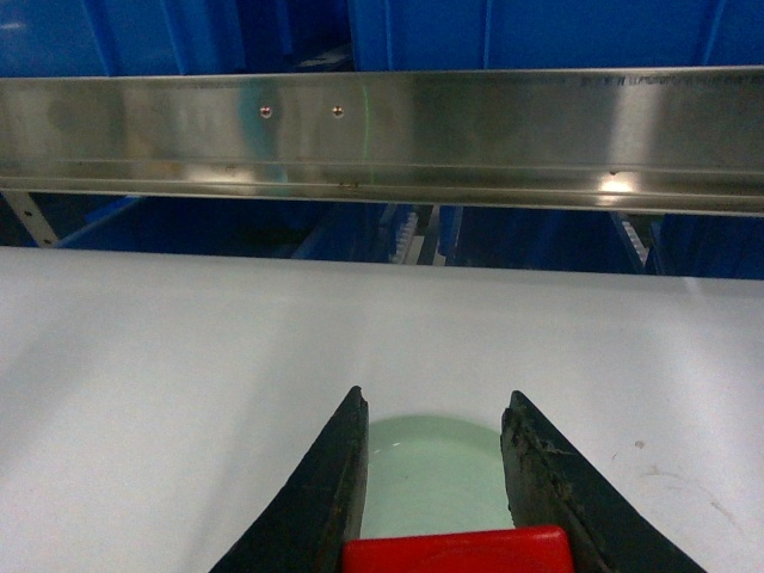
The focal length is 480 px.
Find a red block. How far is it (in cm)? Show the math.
Location: (460, 553)
Endpoints: (345, 549), (570, 549)
Apparent size = 570 − 345 = 225 px
Real size ≈ 3.3 cm
Depth = focal length × real size ÷ apparent size = 480 × 3.3 ÷ 225 = 7.0 cm
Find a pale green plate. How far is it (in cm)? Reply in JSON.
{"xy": [430, 472], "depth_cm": 30.4}
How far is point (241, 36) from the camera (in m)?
0.37
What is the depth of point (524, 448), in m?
0.08
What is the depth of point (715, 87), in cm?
30.6
